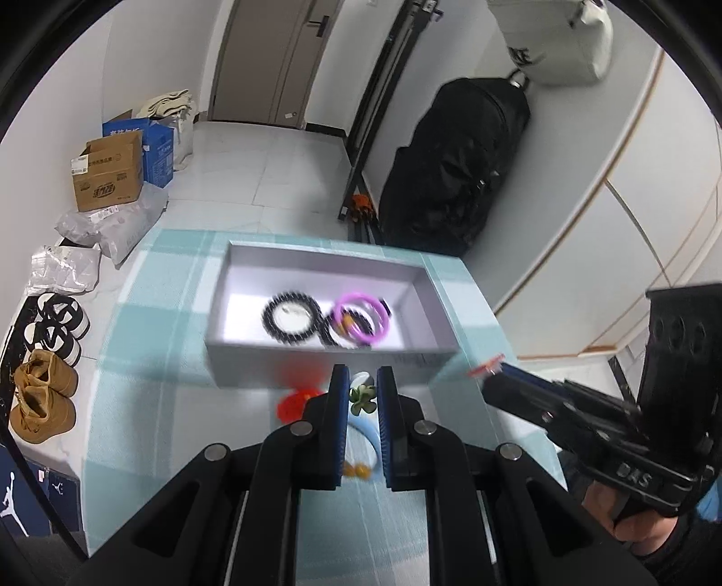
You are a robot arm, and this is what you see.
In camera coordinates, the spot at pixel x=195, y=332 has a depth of 20 centimetres.
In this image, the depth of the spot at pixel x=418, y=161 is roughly 50 centimetres.
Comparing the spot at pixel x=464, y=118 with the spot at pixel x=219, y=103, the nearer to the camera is the spot at pixel x=464, y=118.
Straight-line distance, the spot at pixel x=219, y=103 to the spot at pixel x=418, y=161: 221 centimetres.
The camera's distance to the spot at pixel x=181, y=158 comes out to 108 centimetres.
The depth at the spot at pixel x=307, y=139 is 184 centimetres.
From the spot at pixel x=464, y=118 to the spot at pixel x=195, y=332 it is 52 centimetres.
